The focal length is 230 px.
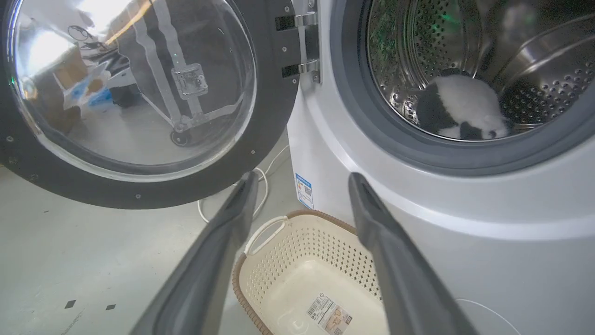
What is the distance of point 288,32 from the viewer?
366 millimetres

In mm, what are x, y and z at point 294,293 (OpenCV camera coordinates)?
(-5, 288, 509)

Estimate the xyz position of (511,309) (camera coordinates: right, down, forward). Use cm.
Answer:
(29.3, 19.6, 29.0)

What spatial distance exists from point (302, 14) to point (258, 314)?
498 mm

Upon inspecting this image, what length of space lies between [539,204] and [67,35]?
1.938 feet

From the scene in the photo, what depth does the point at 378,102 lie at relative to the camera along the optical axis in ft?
1.375

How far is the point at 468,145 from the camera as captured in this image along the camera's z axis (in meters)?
0.303

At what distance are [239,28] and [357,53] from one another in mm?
196

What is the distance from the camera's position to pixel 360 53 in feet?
1.288

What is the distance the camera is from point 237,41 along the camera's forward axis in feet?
1.146

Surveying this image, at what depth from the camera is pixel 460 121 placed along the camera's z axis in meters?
0.434

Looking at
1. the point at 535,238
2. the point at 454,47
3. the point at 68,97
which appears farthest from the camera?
the point at 454,47

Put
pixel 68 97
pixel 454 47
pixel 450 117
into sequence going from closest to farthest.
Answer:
pixel 68 97 → pixel 450 117 → pixel 454 47

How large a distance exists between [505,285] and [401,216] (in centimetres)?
15.6

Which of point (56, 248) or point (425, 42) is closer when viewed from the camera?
point (425, 42)

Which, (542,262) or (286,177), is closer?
(542,262)

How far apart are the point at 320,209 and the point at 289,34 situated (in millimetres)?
417

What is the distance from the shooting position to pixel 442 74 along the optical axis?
46.3cm

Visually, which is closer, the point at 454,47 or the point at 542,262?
the point at 542,262

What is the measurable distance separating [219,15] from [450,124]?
0.457 metres

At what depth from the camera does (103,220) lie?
76.3cm

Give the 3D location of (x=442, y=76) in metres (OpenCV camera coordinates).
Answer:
(0.303, -0.186, 0.463)

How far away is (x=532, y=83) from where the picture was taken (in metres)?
0.450
